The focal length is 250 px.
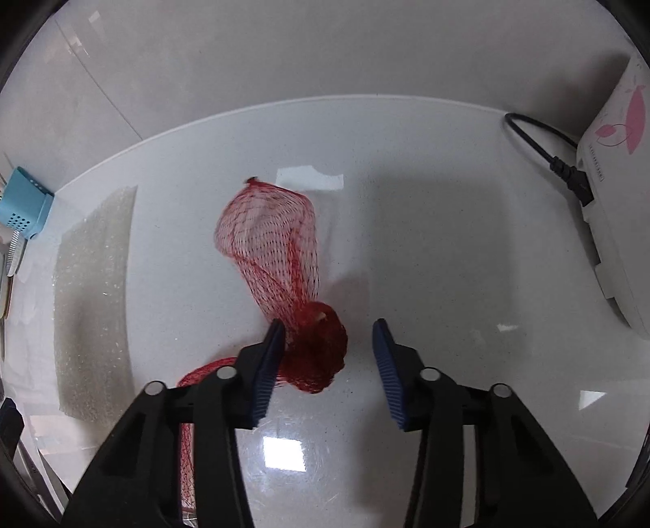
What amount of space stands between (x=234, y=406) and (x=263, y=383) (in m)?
0.016

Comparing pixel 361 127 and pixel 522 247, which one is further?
pixel 361 127

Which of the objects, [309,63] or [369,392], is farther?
[309,63]

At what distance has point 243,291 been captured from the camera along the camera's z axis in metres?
0.144

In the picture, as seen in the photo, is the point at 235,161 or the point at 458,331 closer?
the point at 458,331

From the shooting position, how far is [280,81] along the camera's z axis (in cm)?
17.3

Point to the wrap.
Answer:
(96,297)

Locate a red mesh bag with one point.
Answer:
(272,240)

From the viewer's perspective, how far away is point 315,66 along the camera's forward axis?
0.523 ft

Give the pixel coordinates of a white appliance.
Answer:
[614,195]

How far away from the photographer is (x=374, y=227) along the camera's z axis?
14.9 centimetres

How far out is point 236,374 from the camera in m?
0.073

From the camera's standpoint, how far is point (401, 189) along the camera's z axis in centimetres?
15.6

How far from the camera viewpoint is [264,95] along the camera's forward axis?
187 millimetres

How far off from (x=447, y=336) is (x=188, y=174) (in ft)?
0.746

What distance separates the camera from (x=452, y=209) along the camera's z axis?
0.487 feet

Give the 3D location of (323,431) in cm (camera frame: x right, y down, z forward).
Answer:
(-0.4, 9.2, 11.6)

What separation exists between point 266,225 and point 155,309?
0.337 feet

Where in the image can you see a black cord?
[544, 150]

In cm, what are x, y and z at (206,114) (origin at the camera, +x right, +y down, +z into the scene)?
(-12.7, -15.3, 19.9)

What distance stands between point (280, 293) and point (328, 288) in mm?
27
